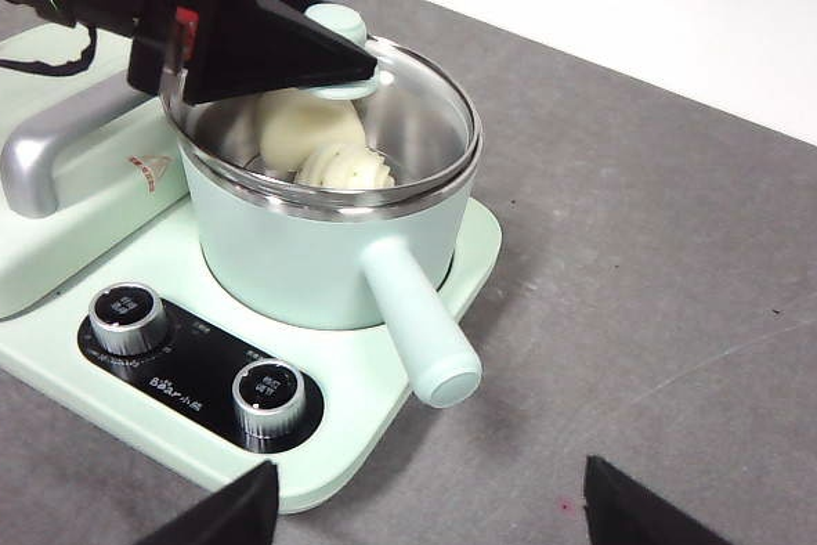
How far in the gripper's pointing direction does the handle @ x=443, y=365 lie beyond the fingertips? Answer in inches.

Around 5.2 in forward.

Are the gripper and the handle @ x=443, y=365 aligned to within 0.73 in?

No.

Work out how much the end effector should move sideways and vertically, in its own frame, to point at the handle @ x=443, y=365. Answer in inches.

It's 0.2 in right and 1.4 in down.

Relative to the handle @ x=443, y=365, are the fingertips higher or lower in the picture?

The fingertips are lower in the picture.

